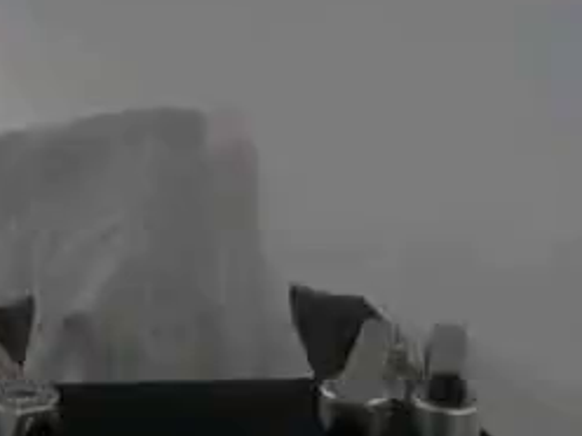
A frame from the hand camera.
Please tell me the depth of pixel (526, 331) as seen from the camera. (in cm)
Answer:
22.1 centimetres.
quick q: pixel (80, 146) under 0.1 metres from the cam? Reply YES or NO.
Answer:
NO.
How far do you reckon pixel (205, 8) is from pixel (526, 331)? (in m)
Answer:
0.216 metres.
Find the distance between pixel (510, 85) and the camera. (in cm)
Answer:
27.7 centimetres.
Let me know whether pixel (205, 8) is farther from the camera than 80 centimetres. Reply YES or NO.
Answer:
NO.
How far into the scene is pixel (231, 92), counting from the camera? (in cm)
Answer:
31.8 centimetres.
